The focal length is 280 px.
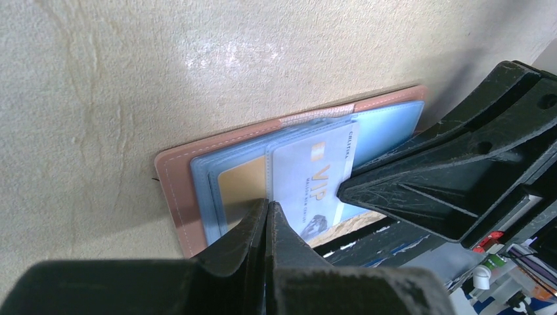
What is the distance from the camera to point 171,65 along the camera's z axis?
0.098m

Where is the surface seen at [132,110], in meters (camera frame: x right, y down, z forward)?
(-0.054, -0.018, 0.100)

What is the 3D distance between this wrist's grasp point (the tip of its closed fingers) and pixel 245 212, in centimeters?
1.3

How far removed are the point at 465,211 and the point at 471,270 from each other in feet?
2.514

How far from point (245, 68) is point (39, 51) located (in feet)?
0.208

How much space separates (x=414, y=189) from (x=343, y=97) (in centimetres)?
7.1

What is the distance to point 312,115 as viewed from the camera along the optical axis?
0.470ft

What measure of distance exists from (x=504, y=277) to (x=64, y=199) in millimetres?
1459

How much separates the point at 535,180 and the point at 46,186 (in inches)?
8.69

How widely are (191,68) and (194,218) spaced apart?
7.3 cm

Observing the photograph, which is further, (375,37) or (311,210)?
(311,210)

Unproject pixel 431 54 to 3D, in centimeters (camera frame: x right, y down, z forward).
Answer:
(8.8, -6.2, 16.5)

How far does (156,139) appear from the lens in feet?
0.363

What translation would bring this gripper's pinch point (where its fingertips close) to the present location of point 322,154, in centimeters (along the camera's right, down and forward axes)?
(3.0, -2.7, 0.6)

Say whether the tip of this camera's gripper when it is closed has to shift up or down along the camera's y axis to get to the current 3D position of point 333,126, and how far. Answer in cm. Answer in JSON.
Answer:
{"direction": "up", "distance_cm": 4.2}

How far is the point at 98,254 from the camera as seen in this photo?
12.9cm

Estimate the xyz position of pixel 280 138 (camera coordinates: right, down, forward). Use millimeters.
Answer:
(-1, -10, 136)

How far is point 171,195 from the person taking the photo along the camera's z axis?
12.5 centimetres

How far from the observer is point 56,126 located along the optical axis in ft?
0.297

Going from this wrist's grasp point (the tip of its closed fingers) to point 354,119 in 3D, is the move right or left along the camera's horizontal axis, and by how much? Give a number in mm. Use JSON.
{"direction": "right", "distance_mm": 47}

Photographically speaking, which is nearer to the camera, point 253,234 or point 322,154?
point 253,234

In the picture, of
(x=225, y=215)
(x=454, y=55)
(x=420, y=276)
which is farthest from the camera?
(x=454, y=55)

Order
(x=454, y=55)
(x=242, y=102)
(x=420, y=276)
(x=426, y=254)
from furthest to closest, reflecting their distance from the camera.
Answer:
(x=426, y=254), (x=454, y=55), (x=242, y=102), (x=420, y=276)

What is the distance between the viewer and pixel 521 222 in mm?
154

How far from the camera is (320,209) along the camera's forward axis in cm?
18.1

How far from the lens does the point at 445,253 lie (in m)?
0.480

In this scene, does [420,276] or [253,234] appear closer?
[420,276]
